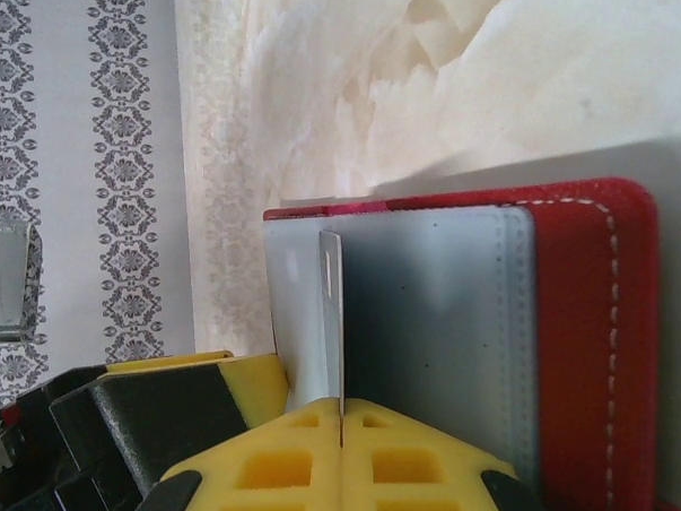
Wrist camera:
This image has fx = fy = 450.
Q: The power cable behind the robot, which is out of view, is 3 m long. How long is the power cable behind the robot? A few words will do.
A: 3 m long
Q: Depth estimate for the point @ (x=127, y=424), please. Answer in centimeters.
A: 12.5
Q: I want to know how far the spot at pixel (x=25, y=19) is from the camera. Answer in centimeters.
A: 54.9
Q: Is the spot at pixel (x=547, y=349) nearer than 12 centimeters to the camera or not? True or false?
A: true
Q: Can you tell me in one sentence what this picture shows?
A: Yellow gripper fingers are at a thin upright sleeve of an open red holder with cloudy plastic pages, lying on a pale, marble-like surface.
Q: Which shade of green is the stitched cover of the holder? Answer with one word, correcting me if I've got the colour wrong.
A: Red
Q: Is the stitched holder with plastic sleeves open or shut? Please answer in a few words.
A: It is open.
